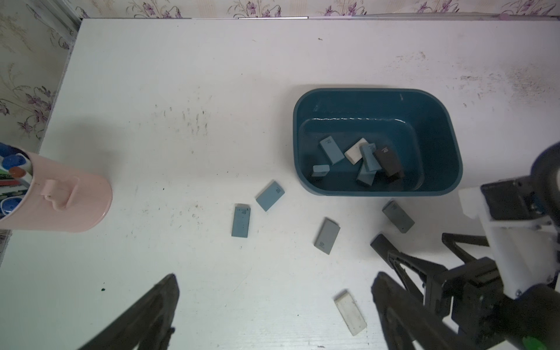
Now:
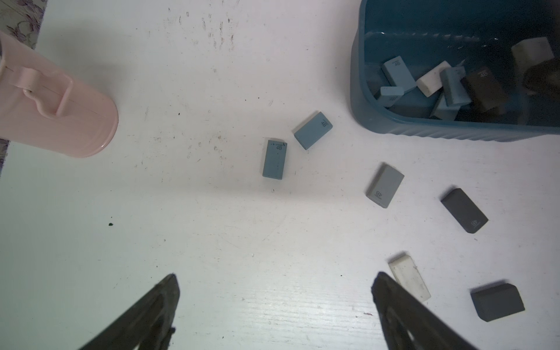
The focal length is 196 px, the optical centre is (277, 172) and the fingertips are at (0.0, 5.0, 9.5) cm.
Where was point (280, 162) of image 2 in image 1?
[245, 224]
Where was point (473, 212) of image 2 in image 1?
[395, 254]
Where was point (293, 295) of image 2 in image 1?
[260, 336]
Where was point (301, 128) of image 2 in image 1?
[261, 194]
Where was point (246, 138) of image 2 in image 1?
[218, 205]
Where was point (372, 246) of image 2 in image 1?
[320, 287]
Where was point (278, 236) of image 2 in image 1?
[246, 286]
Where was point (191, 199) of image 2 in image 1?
[173, 260]
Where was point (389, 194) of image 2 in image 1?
[330, 242]
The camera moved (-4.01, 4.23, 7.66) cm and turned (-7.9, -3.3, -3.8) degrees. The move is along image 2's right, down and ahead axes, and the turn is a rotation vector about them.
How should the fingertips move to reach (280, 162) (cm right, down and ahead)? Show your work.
In image 1: (245, 224)
Lens distortion: small, but non-square pixels can throw off triangulation
Estimated depth: about 24.4 cm
Right of the camera = (x - centre x) * depth / focal length = (280 - 277) * 24.4 / 196 = 0.4 cm
Down from the camera = (y - centre y) * depth / focal length = (162 - 172) * 24.4 / 196 = -1.2 cm
From the fingertips = (right, down, depth) - fingertips = (0.4, -1.2, 24.4) - (0.0, 5.0, 9.5) = (0.4, -6.2, 14.9) cm
Between the fingers? no
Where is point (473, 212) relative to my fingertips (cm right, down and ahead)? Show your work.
In image 1: (395, 254)
Lens distortion: small
Corrected for the turn = (395, 254) rotated by (7.9, 3.3, 3.8) degrees = (400, 234)
Parallax in x = 400 - 473 = -73 px
Pixels from centre = 400 - 277 = 123 px
Depth = (focal length * move right - pixels from centre * move ahead) / parallax = (196 * (-4.01) - 123 * 7.66) / (-73) = (-785.96 - 942.18) / (-73) = -1728.14 / (-73) = 23.7 cm
Right of the camera: about 23.8 cm
Down from the camera: about 4.6 cm
From the fingertips = (right, down, depth) - fingertips = (23.8, 4.6, 23.7) - (0.0, 5.0, 9.5) = (23.8, -0.4, 14.2) cm
Between the fingers? no
